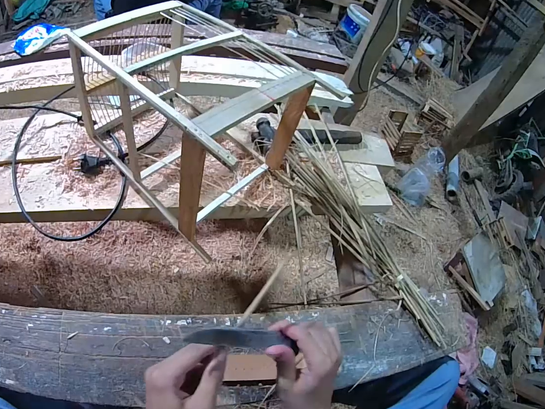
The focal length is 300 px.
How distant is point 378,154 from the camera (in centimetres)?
72.7

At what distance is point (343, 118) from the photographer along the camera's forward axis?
4.242 ft

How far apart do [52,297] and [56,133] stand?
457 millimetres

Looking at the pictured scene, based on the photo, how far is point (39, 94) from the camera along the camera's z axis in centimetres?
54.0

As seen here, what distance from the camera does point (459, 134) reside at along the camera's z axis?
1552 mm

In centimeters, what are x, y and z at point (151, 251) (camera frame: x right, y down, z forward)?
(-35.2, 13.8, 82.9)

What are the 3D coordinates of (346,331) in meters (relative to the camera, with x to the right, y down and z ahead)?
(0.122, 0.196, 0.438)

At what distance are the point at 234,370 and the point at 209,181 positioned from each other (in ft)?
1.04

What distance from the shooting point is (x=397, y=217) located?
4.705 ft

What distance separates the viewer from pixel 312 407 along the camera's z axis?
0.28 m

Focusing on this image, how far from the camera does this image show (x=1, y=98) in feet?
1.62

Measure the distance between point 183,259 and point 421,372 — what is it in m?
0.70

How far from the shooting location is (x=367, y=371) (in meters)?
0.41

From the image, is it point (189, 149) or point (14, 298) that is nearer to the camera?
point (189, 149)

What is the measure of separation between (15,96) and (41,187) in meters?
0.34

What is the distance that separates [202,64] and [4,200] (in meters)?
0.57

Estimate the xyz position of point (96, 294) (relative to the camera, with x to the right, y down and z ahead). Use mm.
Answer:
(-472, 245, 693)

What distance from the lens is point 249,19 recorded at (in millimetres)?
1967

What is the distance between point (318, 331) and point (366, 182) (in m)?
0.41
